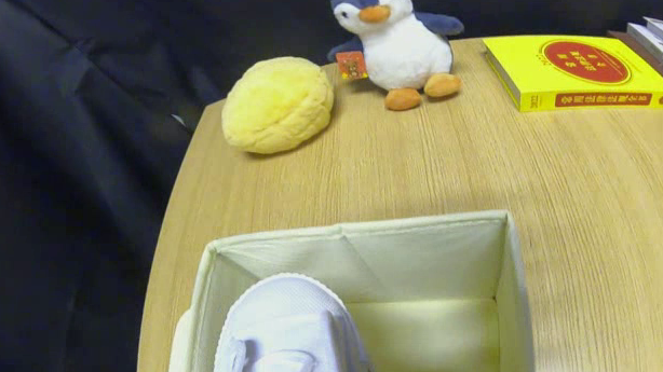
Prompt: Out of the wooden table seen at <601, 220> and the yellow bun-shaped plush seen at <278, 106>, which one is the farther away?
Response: That's the yellow bun-shaped plush.

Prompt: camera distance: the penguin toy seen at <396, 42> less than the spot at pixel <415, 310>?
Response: No.

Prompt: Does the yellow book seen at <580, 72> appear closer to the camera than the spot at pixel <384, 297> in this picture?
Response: No.

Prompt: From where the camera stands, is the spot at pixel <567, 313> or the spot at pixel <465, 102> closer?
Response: The spot at pixel <567, 313> is nearer the lens.

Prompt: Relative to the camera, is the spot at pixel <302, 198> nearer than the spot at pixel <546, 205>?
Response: No.

